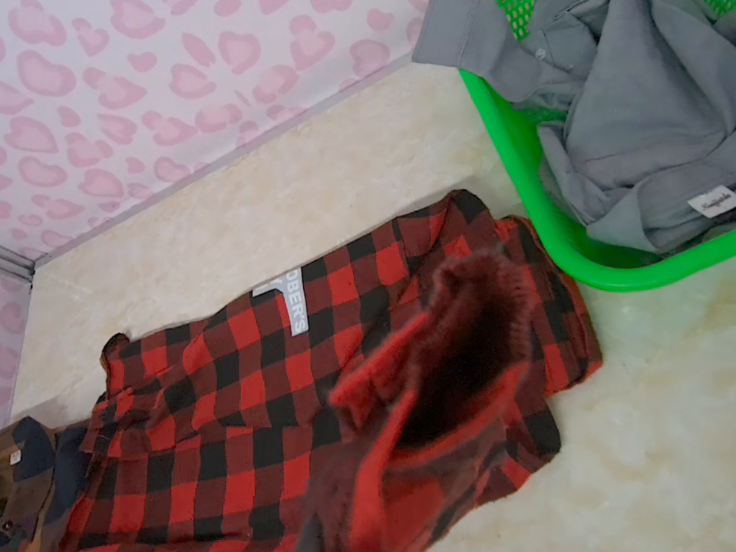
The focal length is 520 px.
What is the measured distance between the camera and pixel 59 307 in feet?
2.870

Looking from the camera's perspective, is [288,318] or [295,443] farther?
[288,318]

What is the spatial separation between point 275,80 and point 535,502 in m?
0.594

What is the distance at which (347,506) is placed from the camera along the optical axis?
0.082 metres

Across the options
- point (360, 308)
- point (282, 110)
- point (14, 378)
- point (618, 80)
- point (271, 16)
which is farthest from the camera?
point (14, 378)

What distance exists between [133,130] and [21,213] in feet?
0.984

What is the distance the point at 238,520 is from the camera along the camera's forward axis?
574 mm

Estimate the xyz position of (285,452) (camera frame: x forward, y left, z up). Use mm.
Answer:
(568, 92, -180)

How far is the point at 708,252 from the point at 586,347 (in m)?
0.122

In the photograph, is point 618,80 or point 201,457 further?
point 201,457

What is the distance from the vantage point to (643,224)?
17.21 inches

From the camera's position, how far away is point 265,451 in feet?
1.915

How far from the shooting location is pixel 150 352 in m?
0.705

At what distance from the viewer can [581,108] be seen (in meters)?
0.505

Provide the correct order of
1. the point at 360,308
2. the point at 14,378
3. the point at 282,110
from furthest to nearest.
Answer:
the point at 14,378, the point at 282,110, the point at 360,308

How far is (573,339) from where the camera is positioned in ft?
1.548

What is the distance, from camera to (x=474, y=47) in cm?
53.1

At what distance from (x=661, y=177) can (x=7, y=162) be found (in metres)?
0.885

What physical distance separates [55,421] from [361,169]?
1.946 feet

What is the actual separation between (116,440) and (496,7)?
0.659 metres

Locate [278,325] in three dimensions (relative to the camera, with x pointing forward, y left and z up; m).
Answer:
(0.635, 0.112, -0.056)

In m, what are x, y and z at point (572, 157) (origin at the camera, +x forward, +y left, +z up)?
(0.513, -0.197, 0.109)

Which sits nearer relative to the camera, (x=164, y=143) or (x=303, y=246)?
(x=303, y=246)
